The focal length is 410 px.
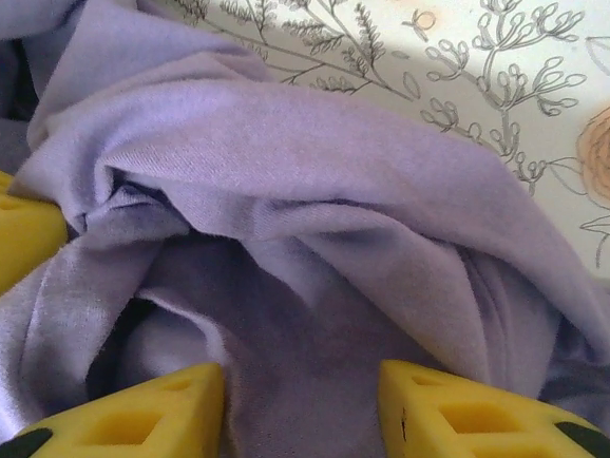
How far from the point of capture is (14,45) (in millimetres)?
161

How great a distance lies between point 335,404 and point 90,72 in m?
0.128

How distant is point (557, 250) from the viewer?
0.338 feet

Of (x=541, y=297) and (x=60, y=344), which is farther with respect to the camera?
(x=541, y=297)

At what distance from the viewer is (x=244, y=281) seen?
111 millimetres

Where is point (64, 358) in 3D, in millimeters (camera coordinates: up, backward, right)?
(-27, -85, -50)

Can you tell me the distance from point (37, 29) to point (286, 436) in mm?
172

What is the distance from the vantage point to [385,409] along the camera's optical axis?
3.48 inches

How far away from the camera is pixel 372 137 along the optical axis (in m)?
0.096

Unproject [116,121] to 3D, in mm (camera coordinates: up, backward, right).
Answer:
(26, -96, -45)

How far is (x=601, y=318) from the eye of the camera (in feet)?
0.358

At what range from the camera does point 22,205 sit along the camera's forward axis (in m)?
0.102

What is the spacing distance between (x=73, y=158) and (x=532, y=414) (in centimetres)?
10.9

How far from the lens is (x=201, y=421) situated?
0.244 ft

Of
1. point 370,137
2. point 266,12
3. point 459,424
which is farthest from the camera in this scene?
point 266,12

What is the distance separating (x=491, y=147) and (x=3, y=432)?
16.3 centimetres

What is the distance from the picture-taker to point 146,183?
4.03 inches

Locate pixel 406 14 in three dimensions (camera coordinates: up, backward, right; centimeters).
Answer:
(8.4, -16.0, 4.0)

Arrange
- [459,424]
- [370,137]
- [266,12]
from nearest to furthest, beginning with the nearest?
[459,424] → [370,137] → [266,12]

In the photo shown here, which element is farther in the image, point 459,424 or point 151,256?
point 151,256

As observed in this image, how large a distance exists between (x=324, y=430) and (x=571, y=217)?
11.5 cm

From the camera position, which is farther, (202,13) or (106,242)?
(202,13)

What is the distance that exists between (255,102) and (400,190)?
0.127ft
